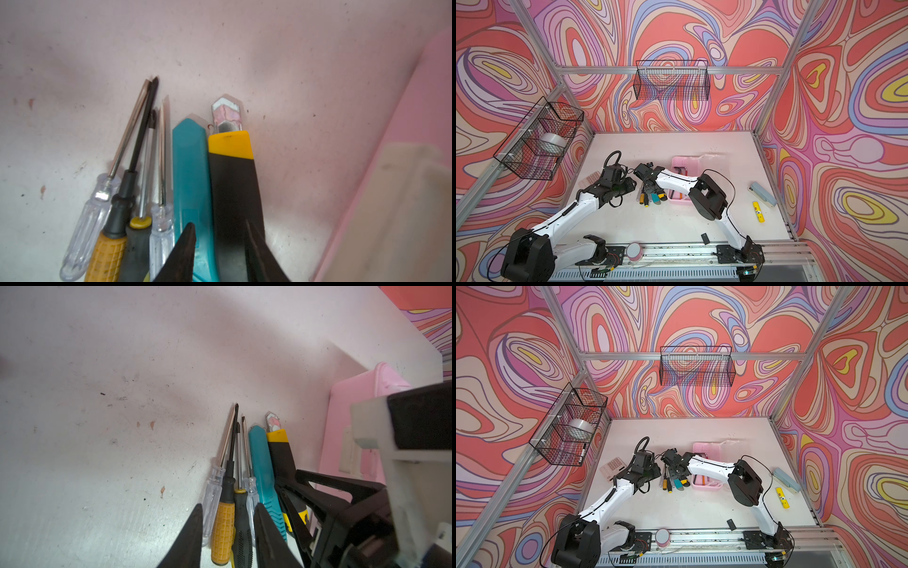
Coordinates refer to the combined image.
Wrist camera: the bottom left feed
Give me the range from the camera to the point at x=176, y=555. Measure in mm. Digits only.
59
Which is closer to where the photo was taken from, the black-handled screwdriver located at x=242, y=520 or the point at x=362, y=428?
point at x=362, y=428
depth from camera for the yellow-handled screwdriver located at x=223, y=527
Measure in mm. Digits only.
163
